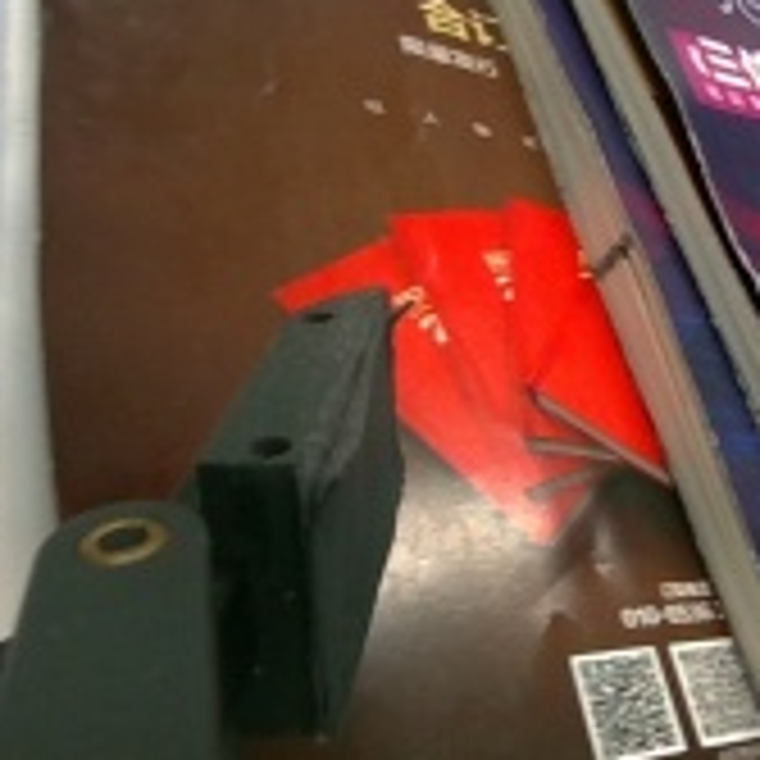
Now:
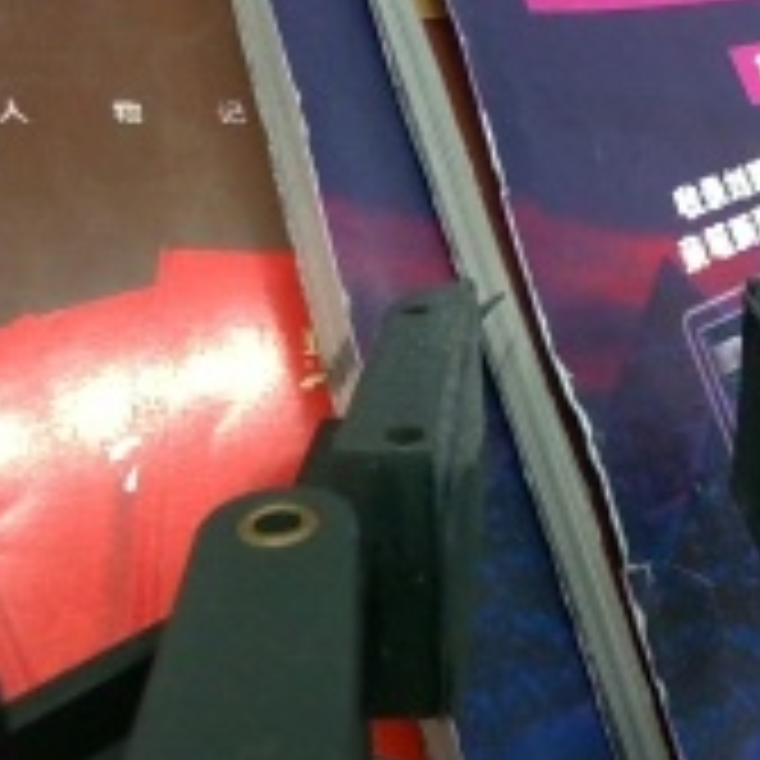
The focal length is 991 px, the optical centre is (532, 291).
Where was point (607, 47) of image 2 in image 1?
[733, 131]
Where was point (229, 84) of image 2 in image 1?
[525, 128]
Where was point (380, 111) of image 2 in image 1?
[620, 141]
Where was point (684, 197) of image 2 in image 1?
out of view
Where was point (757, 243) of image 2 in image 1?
out of view
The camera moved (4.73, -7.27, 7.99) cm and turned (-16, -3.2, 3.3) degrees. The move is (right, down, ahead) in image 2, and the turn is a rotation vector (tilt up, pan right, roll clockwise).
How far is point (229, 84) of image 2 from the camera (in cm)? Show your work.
Same point in image 1: (525, 128)
Lens distortion: small
Without the rotation = (525, 128) rotated by (16, 3.2, -3.3) degrees = (564, -179)
Shift in x = 564 - 229 = 335 px
Pixels from centre = 564 - 532 = 32 px
Depth = (focal length * move right - pixels from centre * move ahead) / shift = (991 * 4.73 - 32 * 7.99) / 335 = (4687.43 - 255.68) / 335 = 4431.75 / 335 = 13.2 cm
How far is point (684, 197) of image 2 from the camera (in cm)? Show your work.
Same point in image 1: out of view, so can't triangulate
Depth ~ 12.0 cm
